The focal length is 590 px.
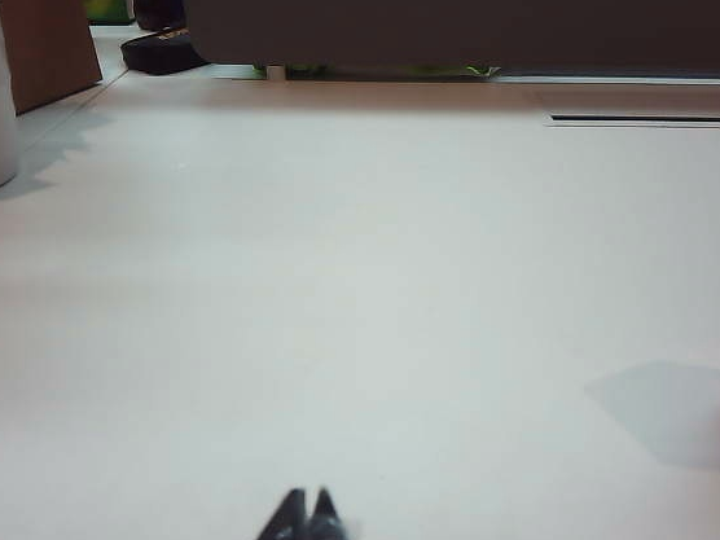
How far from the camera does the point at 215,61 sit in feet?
2.462

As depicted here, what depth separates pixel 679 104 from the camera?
699 mm

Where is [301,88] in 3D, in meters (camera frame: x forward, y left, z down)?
(0.756, 0.075, -0.231)

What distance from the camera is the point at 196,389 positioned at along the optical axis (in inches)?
12.30

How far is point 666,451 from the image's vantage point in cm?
27.6

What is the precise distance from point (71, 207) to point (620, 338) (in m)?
0.421

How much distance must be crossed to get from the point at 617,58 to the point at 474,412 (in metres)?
0.600

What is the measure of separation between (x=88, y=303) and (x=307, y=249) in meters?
0.149

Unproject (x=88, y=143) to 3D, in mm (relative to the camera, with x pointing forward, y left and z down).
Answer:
(601, 274, -128)

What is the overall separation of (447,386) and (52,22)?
2.034ft

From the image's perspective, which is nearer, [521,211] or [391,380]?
[391,380]

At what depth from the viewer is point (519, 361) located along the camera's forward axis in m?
0.329

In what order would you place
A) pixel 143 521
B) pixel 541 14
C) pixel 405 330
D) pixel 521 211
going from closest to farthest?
pixel 143 521, pixel 405 330, pixel 521 211, pixel 541 14

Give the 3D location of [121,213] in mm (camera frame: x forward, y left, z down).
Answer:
(477, 192, -46)

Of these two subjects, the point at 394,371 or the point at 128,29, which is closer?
the point at 394,371

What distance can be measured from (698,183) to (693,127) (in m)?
0.153

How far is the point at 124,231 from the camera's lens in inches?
17.83

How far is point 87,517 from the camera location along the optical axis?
9.83 inches

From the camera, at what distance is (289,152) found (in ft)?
1.910

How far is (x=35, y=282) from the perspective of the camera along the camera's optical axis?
395 mm

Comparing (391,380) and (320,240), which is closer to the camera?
(391,380)

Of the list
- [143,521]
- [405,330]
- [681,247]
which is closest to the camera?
[143,521]

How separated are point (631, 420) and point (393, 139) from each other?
0.397m
